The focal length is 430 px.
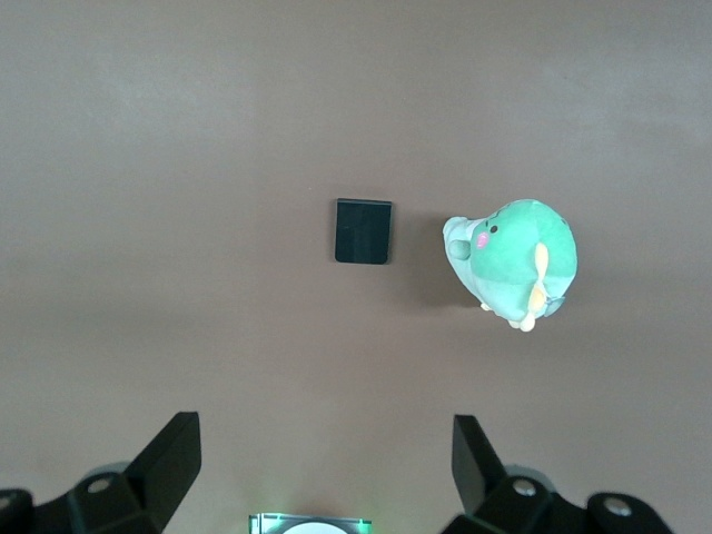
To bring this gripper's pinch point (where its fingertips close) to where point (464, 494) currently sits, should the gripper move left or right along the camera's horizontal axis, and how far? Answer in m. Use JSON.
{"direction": "right", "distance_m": 0.043}

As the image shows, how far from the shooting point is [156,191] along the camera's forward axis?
0.572m

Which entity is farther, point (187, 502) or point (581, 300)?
point (187, 502)

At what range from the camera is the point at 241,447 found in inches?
26.13

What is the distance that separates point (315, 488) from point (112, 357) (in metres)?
0.370

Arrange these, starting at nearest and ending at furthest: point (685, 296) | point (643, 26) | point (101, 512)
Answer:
1. point (101, 512)
2. point (643, 26)
3. point (685, 296)

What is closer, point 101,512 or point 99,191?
point 101,512

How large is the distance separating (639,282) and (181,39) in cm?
68.3

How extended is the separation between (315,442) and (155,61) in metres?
0.573

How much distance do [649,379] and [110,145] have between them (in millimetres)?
823

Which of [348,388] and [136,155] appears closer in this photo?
[136,155]

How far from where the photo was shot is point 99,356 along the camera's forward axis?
2.064 feet

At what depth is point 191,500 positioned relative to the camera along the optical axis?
0.688 meters

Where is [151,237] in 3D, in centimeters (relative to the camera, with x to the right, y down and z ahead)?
(-28.3, -4.3, 58.6)

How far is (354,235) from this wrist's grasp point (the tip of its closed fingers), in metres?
0.427

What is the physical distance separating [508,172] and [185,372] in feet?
1.761

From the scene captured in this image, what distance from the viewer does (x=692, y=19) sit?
0.517 m

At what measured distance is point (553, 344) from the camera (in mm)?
618

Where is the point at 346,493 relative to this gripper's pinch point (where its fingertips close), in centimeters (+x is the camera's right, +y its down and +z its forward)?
(-0.9, 29.8, 51.8)

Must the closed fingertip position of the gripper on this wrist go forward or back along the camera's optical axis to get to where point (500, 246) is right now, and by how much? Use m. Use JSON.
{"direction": "forward", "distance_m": 0.259}

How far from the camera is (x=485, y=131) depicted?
550 millimetres

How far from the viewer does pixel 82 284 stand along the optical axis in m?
0.603

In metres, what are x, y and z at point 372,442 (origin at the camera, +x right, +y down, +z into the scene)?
(0.020, 0.266, 0.659)

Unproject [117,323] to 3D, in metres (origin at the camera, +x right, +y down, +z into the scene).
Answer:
(-0.348, 0.079, 0.616)

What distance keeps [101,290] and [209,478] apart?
1.102 ft

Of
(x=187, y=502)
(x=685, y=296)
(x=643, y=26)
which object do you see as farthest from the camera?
(x=187, y=502)

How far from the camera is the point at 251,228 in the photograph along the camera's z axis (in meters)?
0.583
